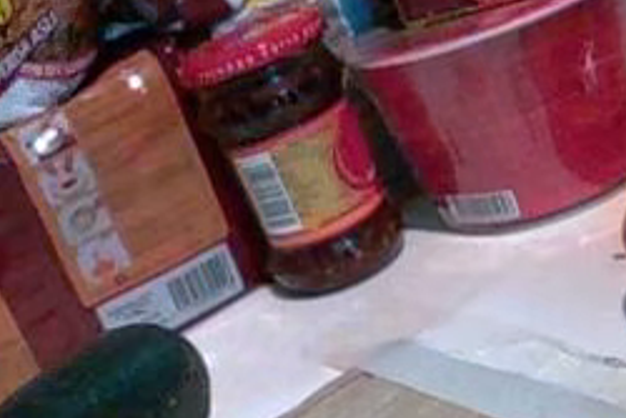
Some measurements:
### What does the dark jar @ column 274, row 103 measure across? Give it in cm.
roughly 5.3cm

